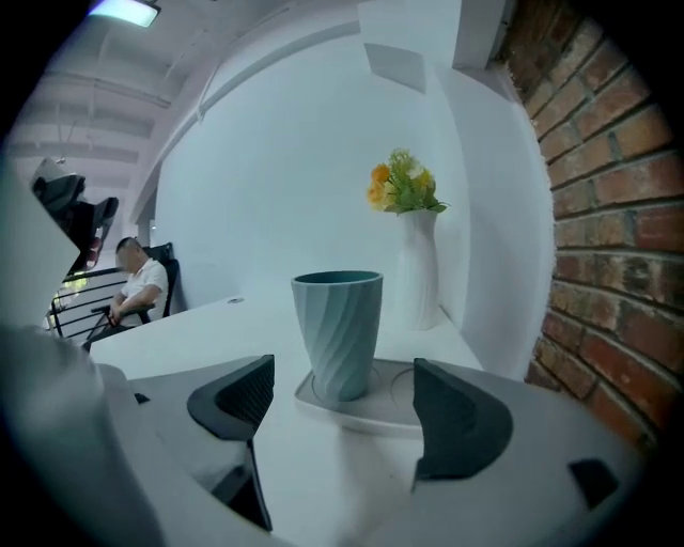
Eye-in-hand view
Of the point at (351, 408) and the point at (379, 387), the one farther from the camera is the point at (379, 387).
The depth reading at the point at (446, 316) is 32.8 cm.
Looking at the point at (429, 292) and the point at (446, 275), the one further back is the point at (446, 275).
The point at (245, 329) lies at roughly 34.6 cm from the camera.
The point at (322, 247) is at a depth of 51.0 cm.
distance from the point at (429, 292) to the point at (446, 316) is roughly 10.4 cm
